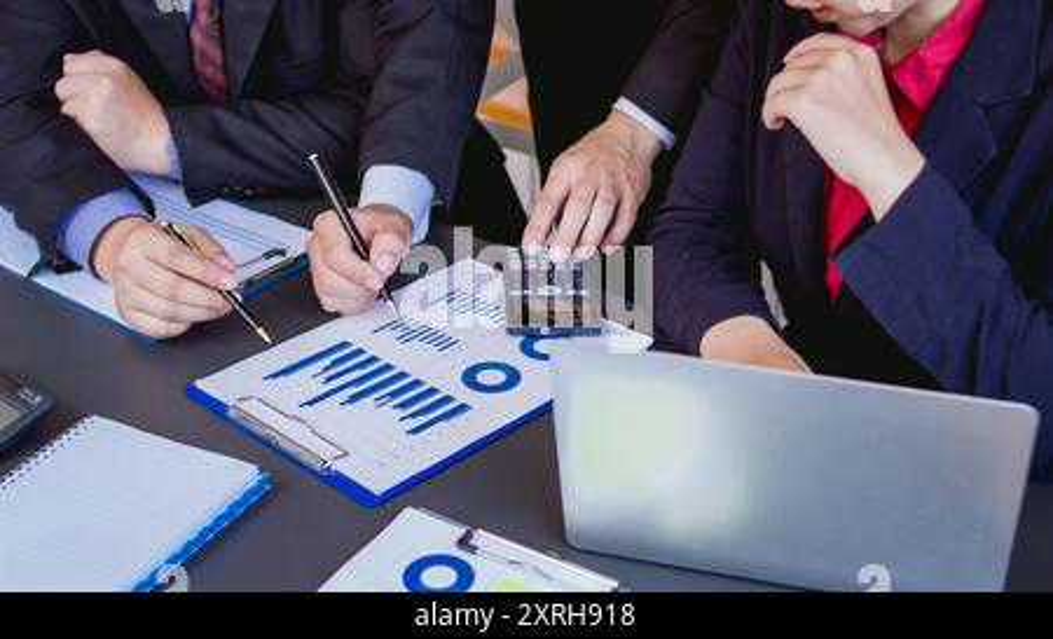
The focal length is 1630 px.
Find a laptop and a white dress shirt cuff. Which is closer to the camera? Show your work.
Laptop: at (787, 471), depth ≈ 94.7 cm
White dress shirt cuff: at (401, 193), depth ≈ 141.9 cm
Compare the depths: 94.7 < 141.9
Closer to the camera: laptop
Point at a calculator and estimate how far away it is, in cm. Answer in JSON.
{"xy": [551, 296], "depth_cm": 128.2}
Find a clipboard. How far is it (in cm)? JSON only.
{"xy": [394, 387], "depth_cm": 117.4}
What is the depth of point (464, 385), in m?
1.180
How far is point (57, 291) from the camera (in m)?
1.333
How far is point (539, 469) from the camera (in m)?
1.100
